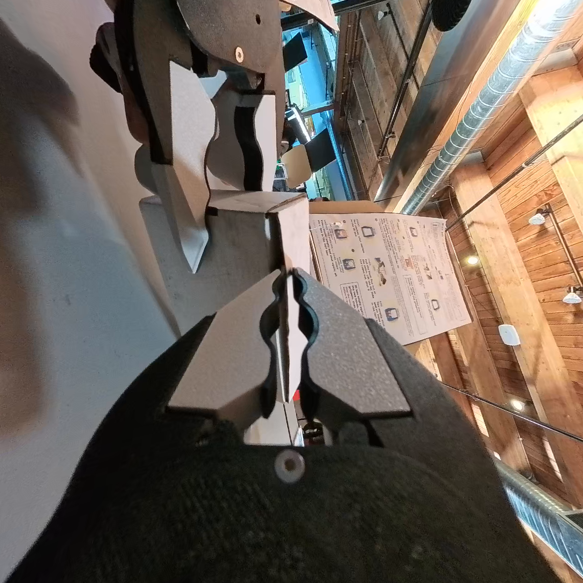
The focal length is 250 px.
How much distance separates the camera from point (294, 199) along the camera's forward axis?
15.5 centimetres

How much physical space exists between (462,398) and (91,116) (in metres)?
6.362

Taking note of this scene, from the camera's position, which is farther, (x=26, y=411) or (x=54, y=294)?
(x=54, y=294)

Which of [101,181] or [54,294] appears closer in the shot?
[54,294]

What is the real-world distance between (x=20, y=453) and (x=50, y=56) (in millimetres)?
229

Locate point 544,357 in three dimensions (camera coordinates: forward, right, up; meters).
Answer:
(2.916, 2.888, -0.747)

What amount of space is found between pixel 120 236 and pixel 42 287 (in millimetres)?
76

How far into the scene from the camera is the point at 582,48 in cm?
210.1

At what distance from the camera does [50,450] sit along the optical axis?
11.3 centimetres

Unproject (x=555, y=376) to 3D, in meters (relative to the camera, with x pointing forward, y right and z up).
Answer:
(2.870, 2.965, -0.955)

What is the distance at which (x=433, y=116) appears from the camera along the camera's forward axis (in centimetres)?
289.5

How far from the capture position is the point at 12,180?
0.123m

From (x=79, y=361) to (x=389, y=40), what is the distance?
6.983 meters

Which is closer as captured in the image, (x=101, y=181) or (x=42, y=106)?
(x=42, y=106)

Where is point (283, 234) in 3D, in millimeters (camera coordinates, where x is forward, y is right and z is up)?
(139, -4, 32)

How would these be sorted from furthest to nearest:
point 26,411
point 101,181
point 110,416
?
point 101,181, point 26,411, point 110,416

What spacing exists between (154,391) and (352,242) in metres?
0.488

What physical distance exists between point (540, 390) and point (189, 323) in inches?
161.00

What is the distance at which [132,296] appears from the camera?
18.9cm

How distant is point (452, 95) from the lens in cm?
267.0

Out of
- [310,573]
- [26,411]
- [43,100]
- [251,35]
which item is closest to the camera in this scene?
[310,573]

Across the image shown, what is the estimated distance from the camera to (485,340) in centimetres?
410.8

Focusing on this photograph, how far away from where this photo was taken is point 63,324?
132 mm
